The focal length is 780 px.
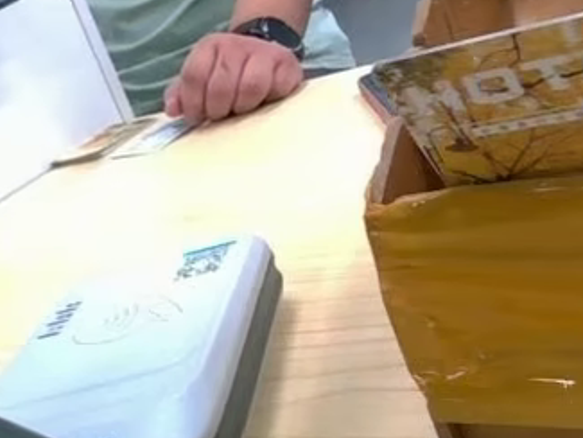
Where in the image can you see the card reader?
(137, 347)

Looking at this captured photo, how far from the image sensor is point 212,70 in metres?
0.58

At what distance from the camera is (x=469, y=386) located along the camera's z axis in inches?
6.60

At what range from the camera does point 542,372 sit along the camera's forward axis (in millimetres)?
159

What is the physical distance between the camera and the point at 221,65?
586 millimetres

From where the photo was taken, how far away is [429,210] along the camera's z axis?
5.93 inches

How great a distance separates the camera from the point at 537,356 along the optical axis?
15.7 cm

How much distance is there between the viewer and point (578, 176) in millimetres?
138
